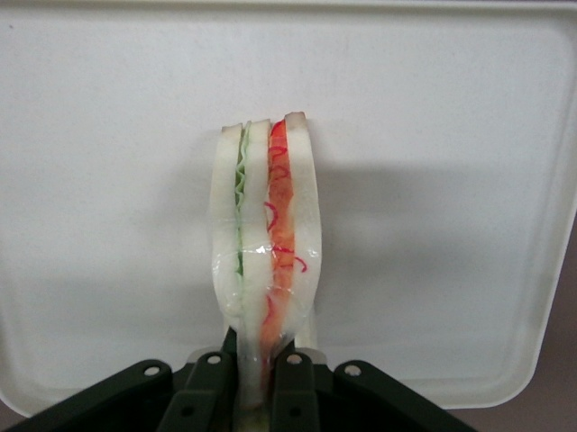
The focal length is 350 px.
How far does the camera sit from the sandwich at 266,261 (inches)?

5.4

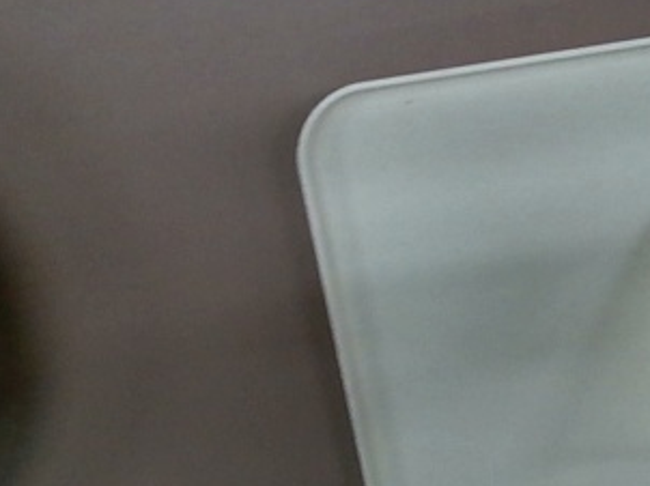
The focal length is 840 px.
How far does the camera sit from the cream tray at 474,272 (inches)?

15.6

